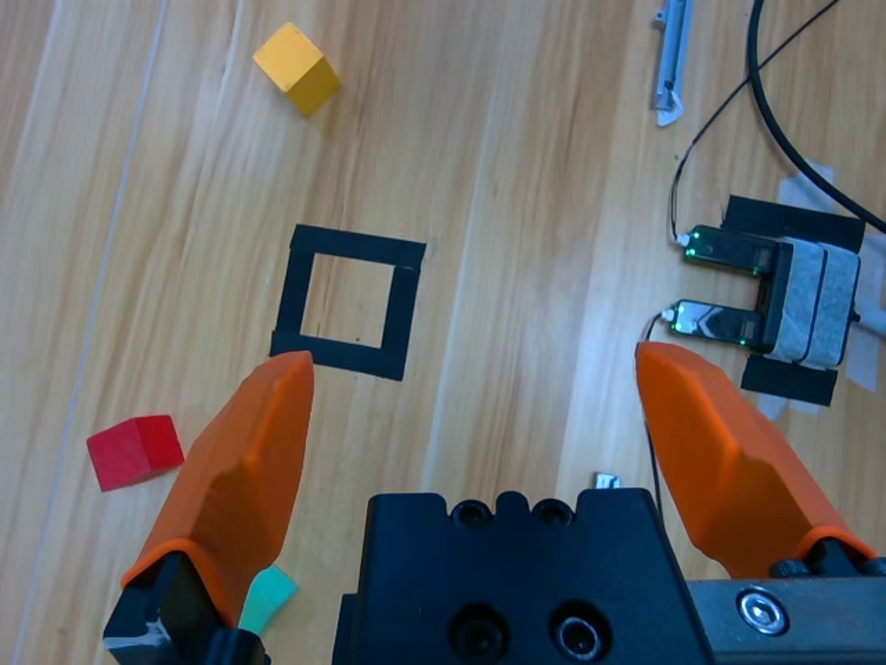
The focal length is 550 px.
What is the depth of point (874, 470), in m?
0.345
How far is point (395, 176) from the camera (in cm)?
40.8
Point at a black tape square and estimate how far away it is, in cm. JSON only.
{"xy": [348, 304], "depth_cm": 40.3}
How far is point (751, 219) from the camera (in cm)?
37.0
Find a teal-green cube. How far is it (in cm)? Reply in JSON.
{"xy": [265, 600], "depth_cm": 36.4}
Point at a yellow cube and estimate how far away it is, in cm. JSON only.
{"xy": [298, 67], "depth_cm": 38.4}
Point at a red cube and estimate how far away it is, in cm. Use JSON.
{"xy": [133, 452], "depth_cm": 37.3}
